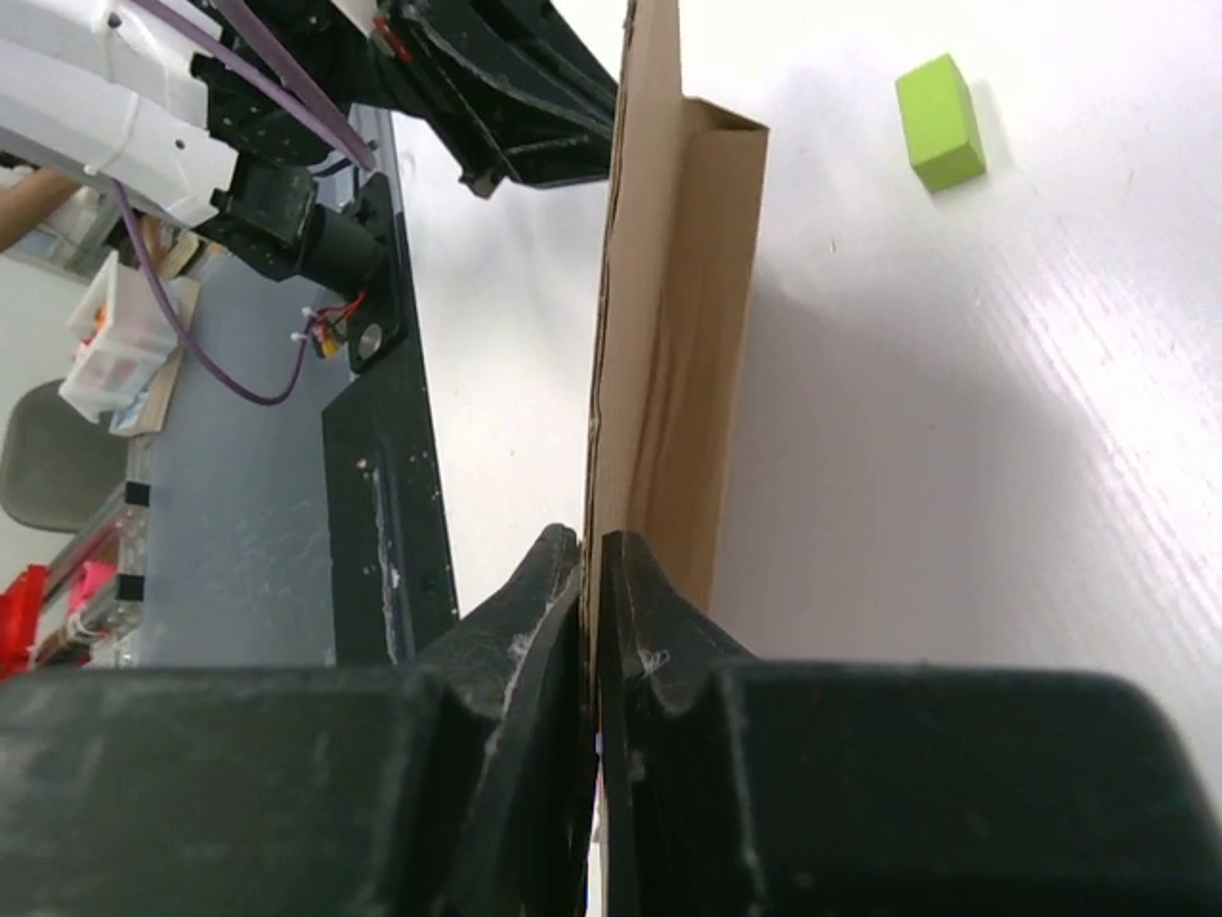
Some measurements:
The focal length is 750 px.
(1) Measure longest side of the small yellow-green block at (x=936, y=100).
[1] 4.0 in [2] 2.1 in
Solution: 2
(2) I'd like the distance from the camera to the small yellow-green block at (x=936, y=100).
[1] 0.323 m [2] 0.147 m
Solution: 1
